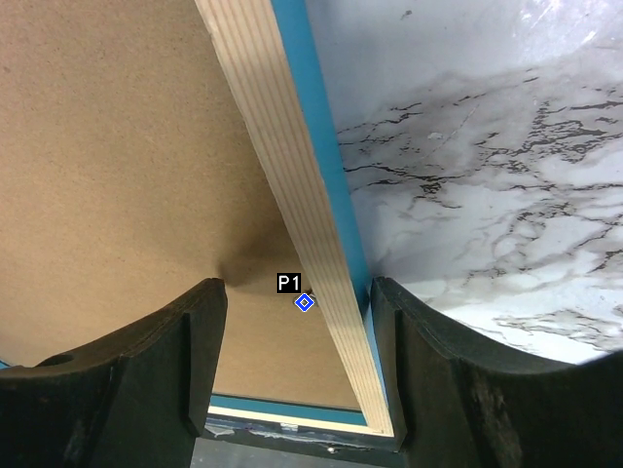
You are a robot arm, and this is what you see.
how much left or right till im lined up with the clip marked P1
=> 0.2 cm to the right
